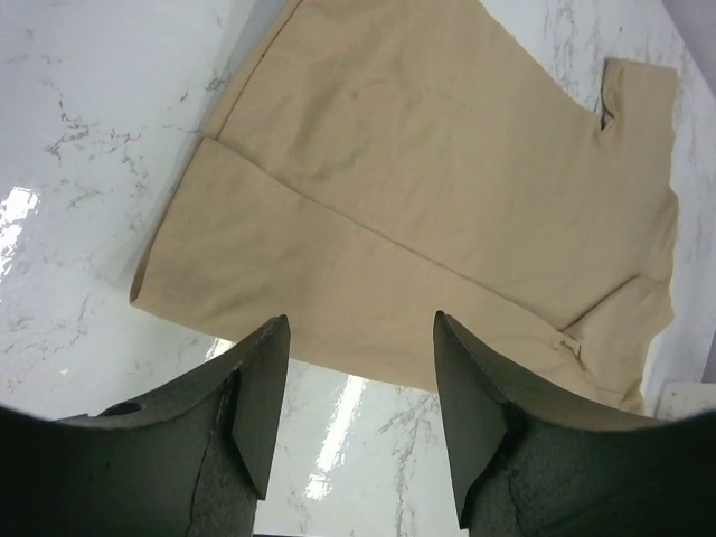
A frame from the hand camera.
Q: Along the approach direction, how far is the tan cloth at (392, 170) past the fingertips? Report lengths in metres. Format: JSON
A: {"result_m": 0.207}
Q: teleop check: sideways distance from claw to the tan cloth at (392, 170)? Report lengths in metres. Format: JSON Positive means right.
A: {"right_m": 0.025}
